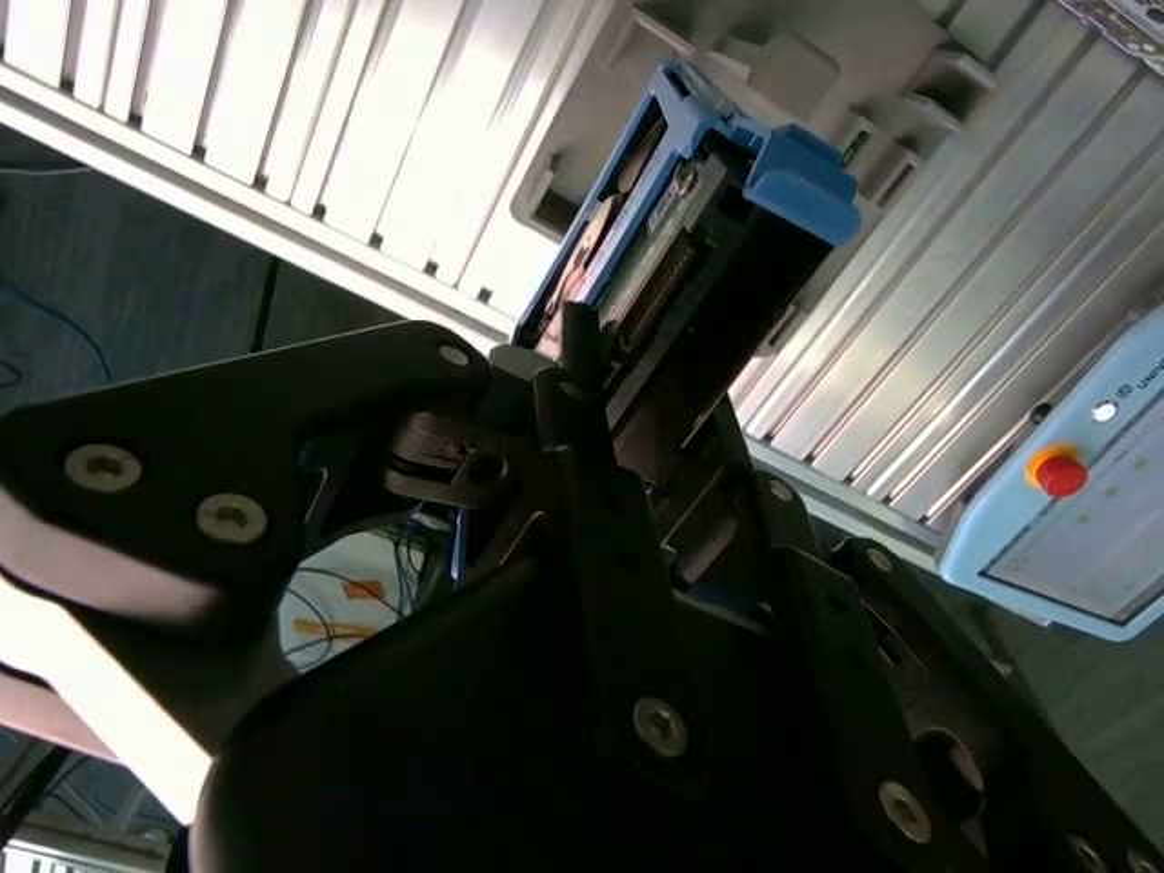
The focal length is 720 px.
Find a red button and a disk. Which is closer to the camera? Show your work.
Red button: pixel (1055, 477), depth ~ 49.2 cm
Disk: pixel (664, 273), depth ~ 13.4 cm
Compare the depths: 13.4 < 49.2
Answer: disk
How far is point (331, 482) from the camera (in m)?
0.10
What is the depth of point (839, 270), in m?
0.48
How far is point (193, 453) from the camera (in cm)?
7.6
